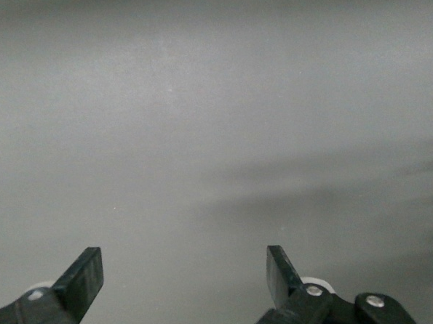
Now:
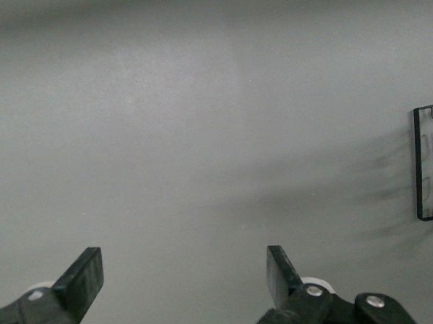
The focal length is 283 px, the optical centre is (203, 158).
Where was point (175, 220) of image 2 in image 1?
[212, 218]
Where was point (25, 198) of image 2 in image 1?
[53, 189]
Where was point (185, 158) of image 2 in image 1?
[226, 153]
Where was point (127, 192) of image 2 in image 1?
[162, 186]
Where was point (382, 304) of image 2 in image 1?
on the gripper
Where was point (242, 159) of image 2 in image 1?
[287, 156]
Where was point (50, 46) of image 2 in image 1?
[88, 28]
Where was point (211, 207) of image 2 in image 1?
[250, 206]
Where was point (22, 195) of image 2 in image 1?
[50, 185]
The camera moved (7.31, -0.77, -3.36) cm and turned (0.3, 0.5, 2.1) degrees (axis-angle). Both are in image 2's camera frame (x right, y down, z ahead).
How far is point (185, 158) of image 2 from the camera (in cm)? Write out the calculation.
Same point in image 1: (226, 153)
Lens distortion: small
Corrected for the turn = (226, 153) rotated by (-0.3, -0.5, -2.1) degrees = (223, 154)
Disparity in x = 223 - 185 = 38 px
Pixels from centre = 223 - 203 = 20 px
Depth = (focal length * move right - pixels from centre * move ahead) / disparity = (283 * 7.31 - 20 * (-3.36)) / 38 = (2068.73 - (-67.2)) / 38 = 2135.93 / 38 = 56.2 cm
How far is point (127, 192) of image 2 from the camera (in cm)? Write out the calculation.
Same point in image 1: (162, 186)
Lens distortion: small
Corrected for the turn = (162, 186) rotated by (-0.3, -0.5, -2.1) degrees = (161, 189)
Disparity in x = 161 - 127 = 34 px
Pixels from centre = 161 - 203 = -42 px
Depth = (focal length * move right - pixels from centre * move ahead) / disparity = (283 * 7.31 - (-42) * (-3.36)) / 34 = (2068.73 - 141.12) / 34 = 1927.61 / 34 = 56.7 cm
